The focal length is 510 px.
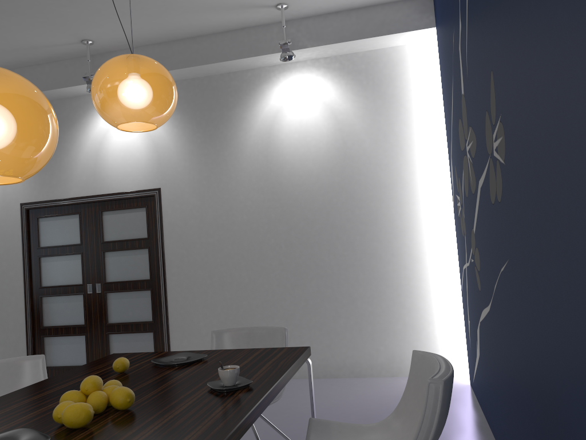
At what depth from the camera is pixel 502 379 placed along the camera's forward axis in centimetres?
272

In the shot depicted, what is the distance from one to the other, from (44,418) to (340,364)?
3606mm

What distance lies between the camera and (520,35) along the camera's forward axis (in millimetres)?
1714

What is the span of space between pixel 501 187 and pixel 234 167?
3413 mm

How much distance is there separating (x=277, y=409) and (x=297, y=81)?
10.3 ft

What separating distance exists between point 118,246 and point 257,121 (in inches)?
80.5

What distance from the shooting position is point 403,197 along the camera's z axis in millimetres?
4912

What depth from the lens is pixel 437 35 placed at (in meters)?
4.55

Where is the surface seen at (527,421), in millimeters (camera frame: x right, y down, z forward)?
(1002, 860, 2169)

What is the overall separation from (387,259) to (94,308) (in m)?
3.23

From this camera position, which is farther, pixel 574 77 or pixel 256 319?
pixel 256 319

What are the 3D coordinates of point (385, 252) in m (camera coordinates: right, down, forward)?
(0.90, 0.31, 4.93)

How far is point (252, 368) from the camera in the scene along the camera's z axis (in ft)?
7.25

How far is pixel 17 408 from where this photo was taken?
6.07 ft

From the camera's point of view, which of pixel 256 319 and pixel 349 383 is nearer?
pixel 349 383

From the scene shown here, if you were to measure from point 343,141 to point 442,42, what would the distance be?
4.36 ft

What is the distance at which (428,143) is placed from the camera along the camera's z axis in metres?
4.88

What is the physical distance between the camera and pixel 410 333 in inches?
191

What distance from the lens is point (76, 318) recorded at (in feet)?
18.6

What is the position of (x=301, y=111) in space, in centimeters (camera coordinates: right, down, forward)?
(9, -110, 517)

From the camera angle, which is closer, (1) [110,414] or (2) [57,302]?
(1) [110,414]

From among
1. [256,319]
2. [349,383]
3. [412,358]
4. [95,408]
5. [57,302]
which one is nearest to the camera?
[95,408]

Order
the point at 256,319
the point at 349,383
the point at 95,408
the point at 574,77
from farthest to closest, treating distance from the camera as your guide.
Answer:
the point at 256,319, the point at 349,383, the point at 95,408, the point at 574,77
